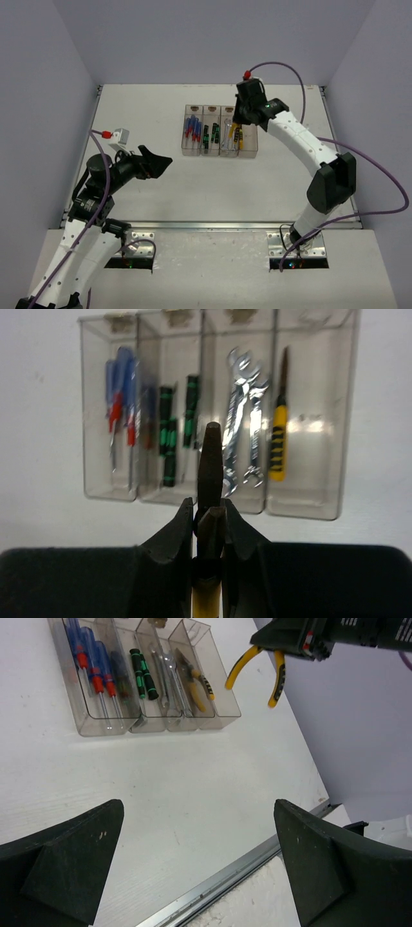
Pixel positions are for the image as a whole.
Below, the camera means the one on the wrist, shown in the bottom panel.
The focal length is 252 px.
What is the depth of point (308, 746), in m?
0.842
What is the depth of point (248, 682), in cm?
69.6
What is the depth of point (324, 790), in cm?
77.6
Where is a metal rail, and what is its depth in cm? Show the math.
Pixel: (244, 872)
Endpoints: (206, 880), (218, 899)
Apparent size = √((218 − 206)² + (899 − 880)²) = 22 px
True size ≈ 4.0 cm
Depth = focal length × true size / apparent size = 252 × 4.0 / 22 = 45.8 cm
